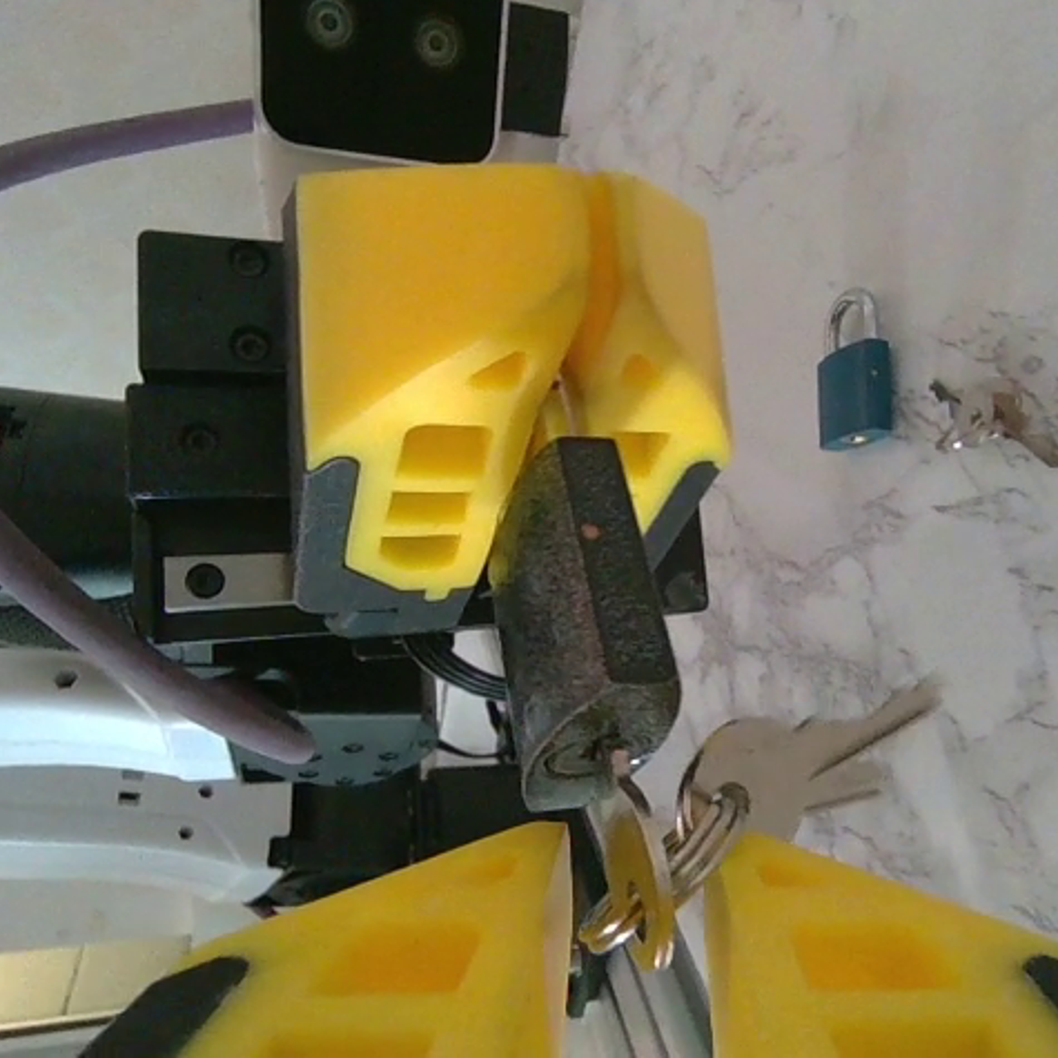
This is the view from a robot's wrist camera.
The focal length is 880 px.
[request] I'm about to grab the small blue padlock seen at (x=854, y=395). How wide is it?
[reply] 0.021 metres.
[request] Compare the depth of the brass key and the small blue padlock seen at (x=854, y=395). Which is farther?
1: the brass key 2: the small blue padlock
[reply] 2
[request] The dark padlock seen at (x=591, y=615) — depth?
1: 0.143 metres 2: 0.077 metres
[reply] 2
